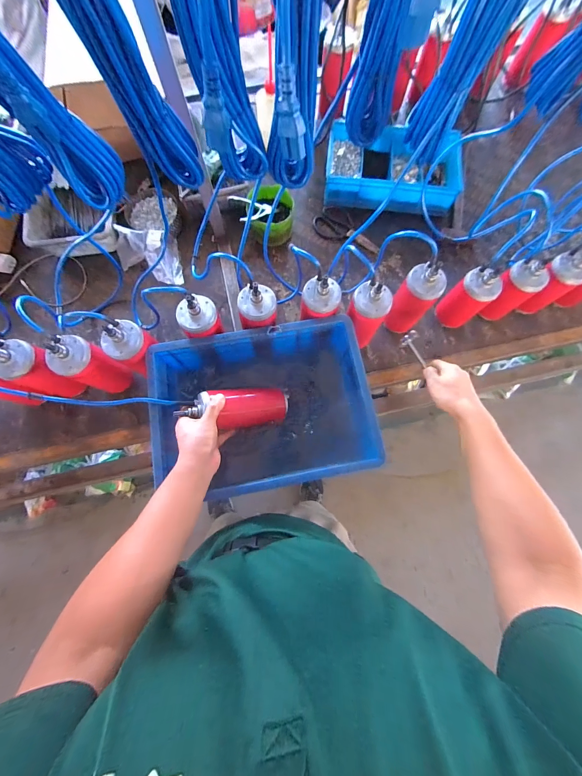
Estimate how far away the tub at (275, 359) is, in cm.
59.1
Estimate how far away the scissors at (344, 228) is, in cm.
78.5
